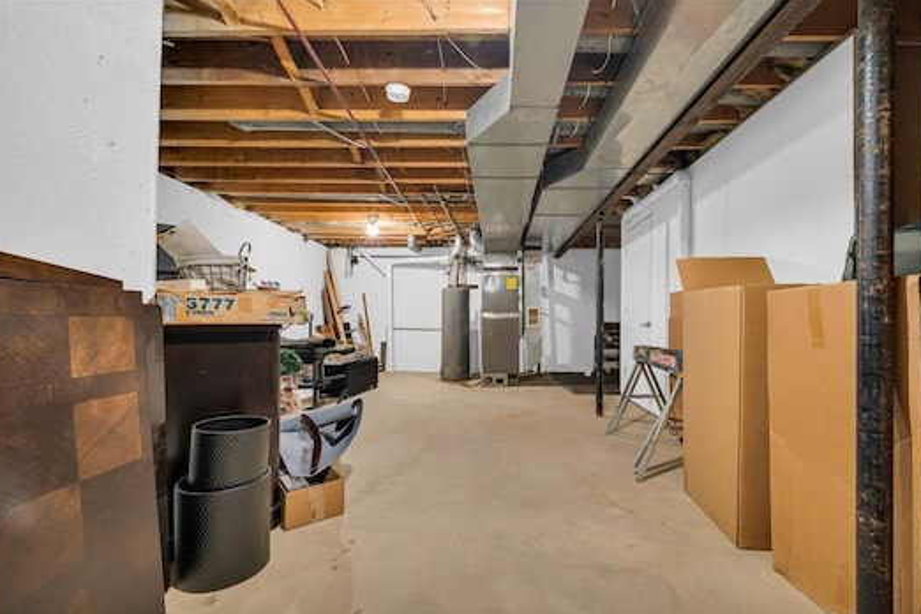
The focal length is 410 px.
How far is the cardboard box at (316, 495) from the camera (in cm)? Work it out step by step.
Edge pixels: (280, 508), (345, 489)
True size ≈ 31.7 cm
Size in the image = sqrt((345 - 280)^2 + (508 - 489)^2) = 68 px
Distance from the camera = focal length * true size / size in the image = 410 * 31.7 / 68 = 191.1 cm
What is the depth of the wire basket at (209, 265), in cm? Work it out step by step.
Edge pixels: (179, 277), (250, 266)
True size ≈ 32.2 cm
Size in the image = sqrt((250 - 179)^2 + (277 - 266)^2) = 72 px
Distance from the camera = focal length * true size / size in the image = 410 * 32.2 / 72 = 183.4 cm
